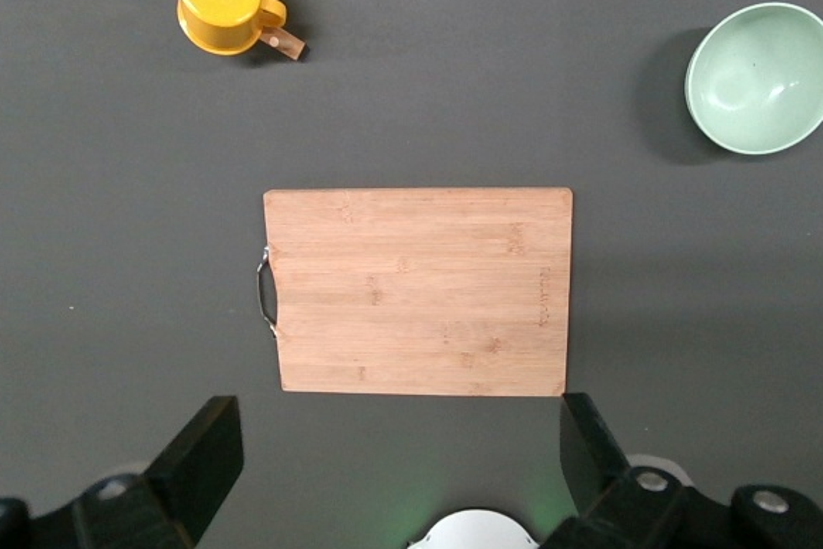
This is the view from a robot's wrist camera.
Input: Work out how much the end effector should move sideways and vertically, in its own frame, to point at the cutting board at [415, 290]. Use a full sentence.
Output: The alignment correction needed for the cutting board at [415, 290] in the gripper's own frame is 15 mm to the left and 53 mm down.
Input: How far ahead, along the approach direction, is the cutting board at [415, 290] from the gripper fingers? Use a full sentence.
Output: To be level with the cutting board at [415, 290], the gripper must still advance 444 mm.
